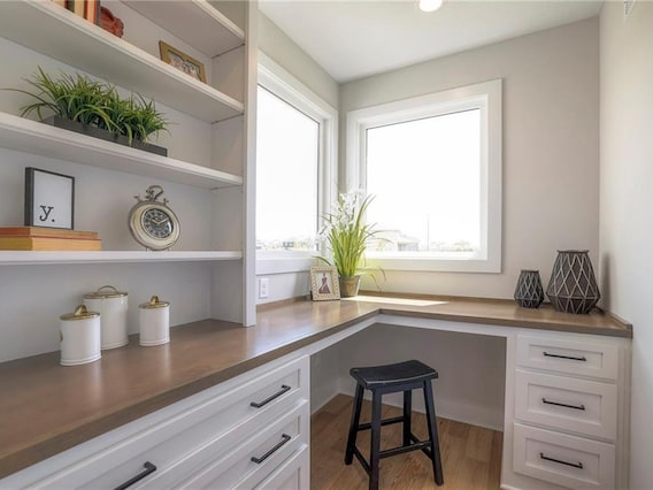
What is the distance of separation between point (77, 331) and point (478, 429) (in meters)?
2.17

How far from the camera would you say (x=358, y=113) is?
2.69 meters

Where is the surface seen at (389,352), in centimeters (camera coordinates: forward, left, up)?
(254, -44, -75)

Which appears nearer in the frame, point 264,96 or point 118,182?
point 118,182

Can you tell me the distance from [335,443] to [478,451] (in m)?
0.79

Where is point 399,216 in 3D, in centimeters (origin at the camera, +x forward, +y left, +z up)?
(262, -53, 20)

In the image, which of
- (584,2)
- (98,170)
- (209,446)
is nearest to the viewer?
(209,446)

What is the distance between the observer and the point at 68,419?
78 centimetres

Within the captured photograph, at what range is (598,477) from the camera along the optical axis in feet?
4.86

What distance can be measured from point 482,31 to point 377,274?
5.40 ft

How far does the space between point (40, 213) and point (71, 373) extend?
0.48m

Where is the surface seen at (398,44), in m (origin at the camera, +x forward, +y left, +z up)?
(2.24, -0.45, 1.24)

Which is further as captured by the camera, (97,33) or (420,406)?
(420,406)

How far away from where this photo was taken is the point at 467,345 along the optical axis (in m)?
2.28

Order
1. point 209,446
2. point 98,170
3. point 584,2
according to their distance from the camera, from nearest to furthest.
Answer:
point 209,446
point 98,170
point 584,2

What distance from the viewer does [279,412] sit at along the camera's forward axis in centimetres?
123

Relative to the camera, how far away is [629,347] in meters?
1.44

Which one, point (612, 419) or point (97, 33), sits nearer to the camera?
point (97, 33)

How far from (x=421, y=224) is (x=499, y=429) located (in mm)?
1359

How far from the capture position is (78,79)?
118 centimetres

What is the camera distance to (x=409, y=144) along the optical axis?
8.51ft

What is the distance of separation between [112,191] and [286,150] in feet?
3.98

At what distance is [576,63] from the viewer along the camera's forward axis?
2.01m
